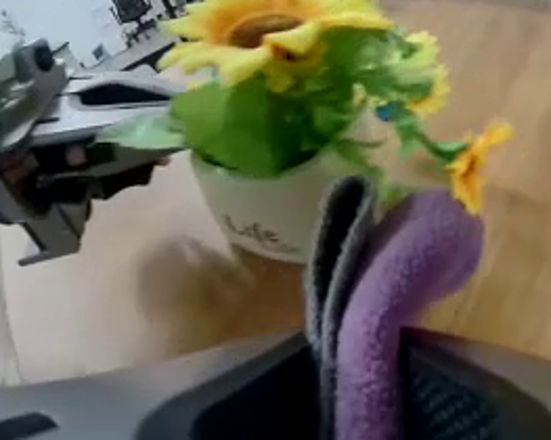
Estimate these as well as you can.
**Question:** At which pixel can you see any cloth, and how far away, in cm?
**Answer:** (407, 271), 9.2 cm

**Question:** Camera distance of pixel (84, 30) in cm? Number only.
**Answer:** 421.4

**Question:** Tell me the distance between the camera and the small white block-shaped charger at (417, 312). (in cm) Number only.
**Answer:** No small white block-shaped charger in view.

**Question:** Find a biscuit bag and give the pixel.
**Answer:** Not in the image.

